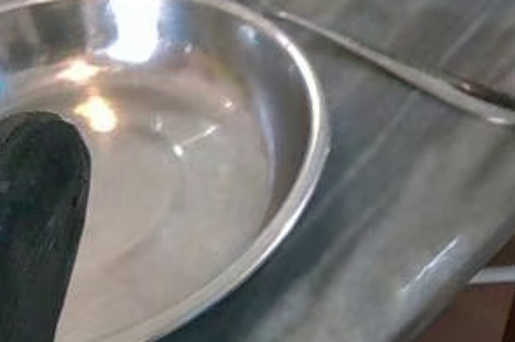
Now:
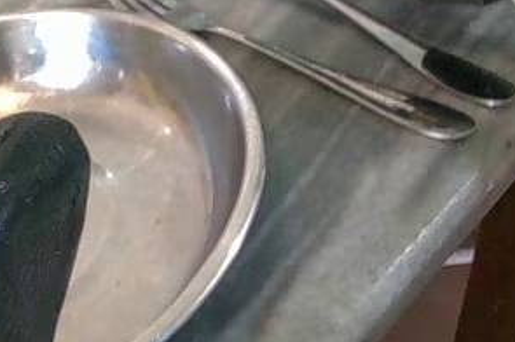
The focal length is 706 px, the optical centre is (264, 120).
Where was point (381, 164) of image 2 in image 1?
[441, 146]
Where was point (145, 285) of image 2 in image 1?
[207, 248]
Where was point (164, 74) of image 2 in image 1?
[230, 51]
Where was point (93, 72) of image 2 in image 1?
[161, 47]
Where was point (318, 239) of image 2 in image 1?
[377, 214]
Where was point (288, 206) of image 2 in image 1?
[348, 182]
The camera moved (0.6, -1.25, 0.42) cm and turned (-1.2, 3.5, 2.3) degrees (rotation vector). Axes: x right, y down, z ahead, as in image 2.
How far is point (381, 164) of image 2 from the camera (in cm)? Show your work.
In image 1: (441, 146)
Lens distortion: small
Corrected for the turn = (441, 146) rotated by (1.2, -3.5, -2.3) degrees = (396, 125)
Parallax in y = 125 − 164 = -39 px
Pixels from centre = 125 − 120 = 5 px
Depth = (focal length × move down − pixels from centre × move ahead) / parallax = (706 × (-1.25) − 5 × 0.42) / (-39) = (-882.5 − 2.1) / (-39) = -884.6 / (-39) = 22.7 cm
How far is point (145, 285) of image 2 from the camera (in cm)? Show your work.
In image 1: (207, 248)
Lens distortion: small
Corrected for the turn = (207, 248) rotated by (1.2, -3.5, -2.3) degrees = (169, 237)
Parallax in y = 237 − 285 = -48 px
Pixels from centre = 237 − 120 = 117 px
Depth = (focal length × move down − pixels from centre × move ahead) / parallax = (706 × (-1.25) − 117 × 0.42) / (-48) = (-882.5 − 49.14) / (-48) = -931.64 / (-48) = 19.4 cm
